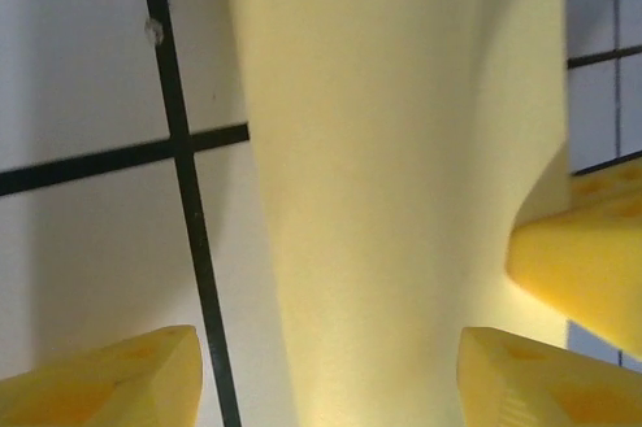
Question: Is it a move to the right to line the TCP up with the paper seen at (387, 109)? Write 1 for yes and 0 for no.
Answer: 1

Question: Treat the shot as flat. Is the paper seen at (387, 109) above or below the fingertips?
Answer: In the shot, the paper seen at (387, 109) is above the fingertips.

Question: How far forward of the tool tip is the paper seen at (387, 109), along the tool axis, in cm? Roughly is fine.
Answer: That'd be 4 centimeters.

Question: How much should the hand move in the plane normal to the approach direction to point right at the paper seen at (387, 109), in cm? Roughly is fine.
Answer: Shift 1 centimeter to the right and 3 centimeters up.

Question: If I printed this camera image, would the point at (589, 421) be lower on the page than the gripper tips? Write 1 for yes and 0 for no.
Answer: 1.

